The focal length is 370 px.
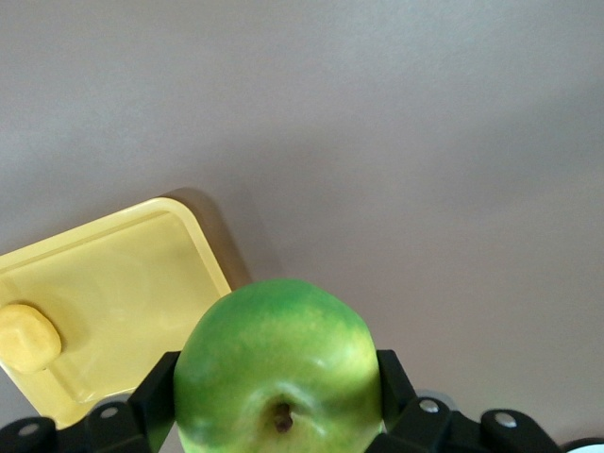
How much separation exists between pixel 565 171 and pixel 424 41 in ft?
0.66

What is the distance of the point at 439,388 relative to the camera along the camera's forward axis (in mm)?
484

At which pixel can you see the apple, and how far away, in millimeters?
(276, 367), 120 millimeters

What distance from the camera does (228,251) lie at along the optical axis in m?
0.42

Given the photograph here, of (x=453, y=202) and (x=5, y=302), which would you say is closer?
(x=453, y=202)

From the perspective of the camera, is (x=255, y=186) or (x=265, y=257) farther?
(x=265, y=257)

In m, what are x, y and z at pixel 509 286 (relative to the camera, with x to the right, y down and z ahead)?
(0.241, 0.069, 0.426)

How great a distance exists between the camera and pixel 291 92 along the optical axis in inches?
14.14

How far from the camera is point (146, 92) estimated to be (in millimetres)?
363

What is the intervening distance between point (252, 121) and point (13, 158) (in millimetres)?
264

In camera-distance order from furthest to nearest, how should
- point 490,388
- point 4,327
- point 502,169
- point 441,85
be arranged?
point 490,388 > point 4,327 > point 502,169 > point 441,85

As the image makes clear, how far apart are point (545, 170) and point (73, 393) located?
2.120 feet

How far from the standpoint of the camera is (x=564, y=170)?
37.6cm

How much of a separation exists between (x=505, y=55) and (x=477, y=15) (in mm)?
46

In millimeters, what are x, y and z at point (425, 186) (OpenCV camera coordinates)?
(128, -44, 387)

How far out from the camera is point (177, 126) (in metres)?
0.37

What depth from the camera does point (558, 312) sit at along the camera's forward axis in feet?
1.43

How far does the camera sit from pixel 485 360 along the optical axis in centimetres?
46.5
